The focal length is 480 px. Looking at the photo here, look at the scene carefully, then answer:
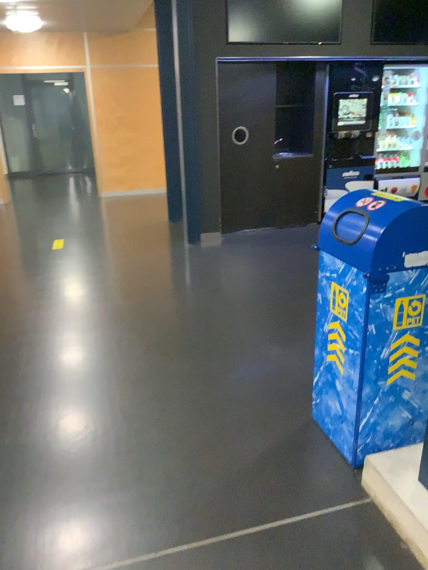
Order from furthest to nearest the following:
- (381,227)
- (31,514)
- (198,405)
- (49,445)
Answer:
1. (198,405)
2. (49,445)
3. (31,514)
4. (381,227)

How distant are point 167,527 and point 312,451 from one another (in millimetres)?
707

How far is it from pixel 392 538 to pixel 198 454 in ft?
2.69

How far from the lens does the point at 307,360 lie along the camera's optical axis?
2.79m

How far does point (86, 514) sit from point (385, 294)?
137 cm

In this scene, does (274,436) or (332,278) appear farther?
(274,436)

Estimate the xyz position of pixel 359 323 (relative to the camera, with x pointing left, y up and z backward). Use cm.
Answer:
(-56, -17, -181)

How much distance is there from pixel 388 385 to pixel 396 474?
325 mm

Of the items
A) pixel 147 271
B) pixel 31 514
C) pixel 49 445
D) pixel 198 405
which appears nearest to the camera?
pixel 31 514

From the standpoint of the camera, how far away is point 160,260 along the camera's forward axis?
4621 millimetres

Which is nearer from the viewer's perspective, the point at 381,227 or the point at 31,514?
the point at 381,227

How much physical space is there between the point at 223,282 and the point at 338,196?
7.05ft

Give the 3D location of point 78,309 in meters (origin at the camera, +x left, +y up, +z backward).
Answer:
(1.01, -0.23, -3.58)

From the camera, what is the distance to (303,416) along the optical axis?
232 centimetres

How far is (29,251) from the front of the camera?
495 cm

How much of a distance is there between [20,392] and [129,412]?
653mm

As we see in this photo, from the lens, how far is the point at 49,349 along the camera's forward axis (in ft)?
9.85

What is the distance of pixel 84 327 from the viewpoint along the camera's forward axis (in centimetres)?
329

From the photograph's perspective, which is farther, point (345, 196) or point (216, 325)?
point (216, 325)

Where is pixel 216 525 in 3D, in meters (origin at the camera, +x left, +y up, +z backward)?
(-0.01, -0.89, -1.71)

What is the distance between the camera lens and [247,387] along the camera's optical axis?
2551 millimetres

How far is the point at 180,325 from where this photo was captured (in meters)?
3.30

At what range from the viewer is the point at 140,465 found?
201 cm
